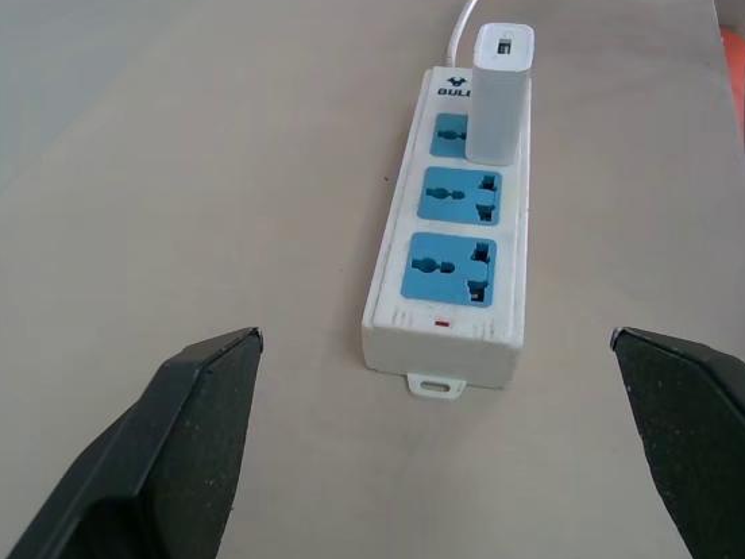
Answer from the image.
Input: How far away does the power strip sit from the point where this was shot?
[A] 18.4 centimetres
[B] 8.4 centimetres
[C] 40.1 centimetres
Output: A
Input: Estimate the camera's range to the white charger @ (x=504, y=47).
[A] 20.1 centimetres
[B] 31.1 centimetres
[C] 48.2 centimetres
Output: A
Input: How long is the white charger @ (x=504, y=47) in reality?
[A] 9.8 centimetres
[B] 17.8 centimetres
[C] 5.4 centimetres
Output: C
